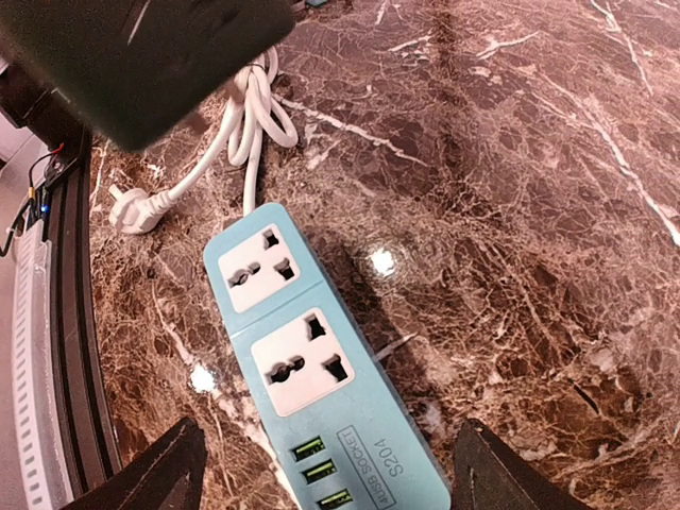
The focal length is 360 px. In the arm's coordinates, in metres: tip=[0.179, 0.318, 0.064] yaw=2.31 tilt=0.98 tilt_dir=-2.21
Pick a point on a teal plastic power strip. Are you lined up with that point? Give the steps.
Teal plastic power strip: at (353, 452)
Spot straight below the gripper: (352, 440)
Offset right in the picture ≈ 0.000 m
Offset up in the picture ≈ -0.004 m
Picture right, in the arm's axes = (cos(yaw), sin(yaw)) = (cos(2.31), sin(2.31)) = (-0.674, 0.739)
Picture up, in the arm's axes = (-sin(yaw), cos(yaw)) = (-0.739, -0.674)
Move = offset right · picture right + offset up · picture up = 0.000 · (-0.674, 0.739) + (-0.004) · (-0.739, -0.674) = (0.003, 0.003) m
Target = tip + move = (0.179, 0.318) + (0.003, 0.003) = (0.182, 0.321) m
Length of the move = √(0.003² + 0.003²) = 0.004 m
Lined up (within 0.02 m)? 0.004 < 0.02, so yes
